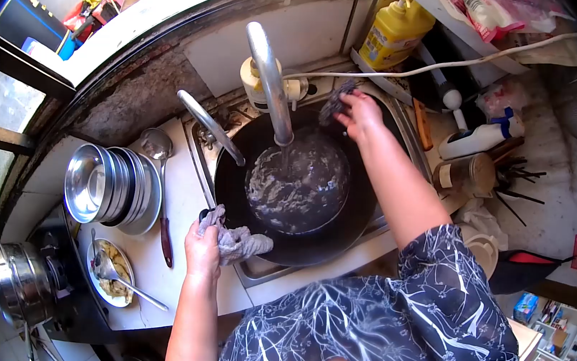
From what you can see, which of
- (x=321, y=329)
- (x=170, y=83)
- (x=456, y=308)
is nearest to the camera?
(x=456, y=308)

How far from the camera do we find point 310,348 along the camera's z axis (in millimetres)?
201

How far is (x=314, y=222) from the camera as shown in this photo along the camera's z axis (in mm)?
519

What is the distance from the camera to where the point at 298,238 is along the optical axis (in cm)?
51.4

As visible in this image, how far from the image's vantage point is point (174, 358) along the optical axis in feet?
0.757

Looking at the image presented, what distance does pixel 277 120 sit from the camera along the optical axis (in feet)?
0.649

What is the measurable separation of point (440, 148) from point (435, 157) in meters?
0.032

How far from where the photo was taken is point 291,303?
305 millimetres

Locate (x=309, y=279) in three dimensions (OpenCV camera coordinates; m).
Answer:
(0.046, 0.220, 0.455)

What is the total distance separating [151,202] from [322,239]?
1.340 feet

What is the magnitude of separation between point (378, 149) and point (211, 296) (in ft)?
1.185

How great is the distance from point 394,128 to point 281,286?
0.475 meters

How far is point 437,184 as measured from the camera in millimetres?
458

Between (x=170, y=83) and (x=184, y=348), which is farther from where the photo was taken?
(x=170, y=83)

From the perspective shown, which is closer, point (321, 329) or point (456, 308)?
point (456, 308)

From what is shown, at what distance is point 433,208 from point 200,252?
35.9cm

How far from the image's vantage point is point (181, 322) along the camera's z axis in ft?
0.865

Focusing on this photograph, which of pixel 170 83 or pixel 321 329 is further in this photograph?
pixel 170 83

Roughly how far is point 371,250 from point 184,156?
1.579 feet

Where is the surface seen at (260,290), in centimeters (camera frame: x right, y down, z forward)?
(-6.3, 25.3, 46.0)

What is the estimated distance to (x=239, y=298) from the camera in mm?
459

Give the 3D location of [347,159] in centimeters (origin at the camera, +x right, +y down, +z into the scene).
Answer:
(14.4, -5.2, 52.6)

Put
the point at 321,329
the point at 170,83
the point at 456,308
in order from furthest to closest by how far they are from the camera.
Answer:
1. the point at 170,83
2. the point at 321,329
3. the point at 456,308
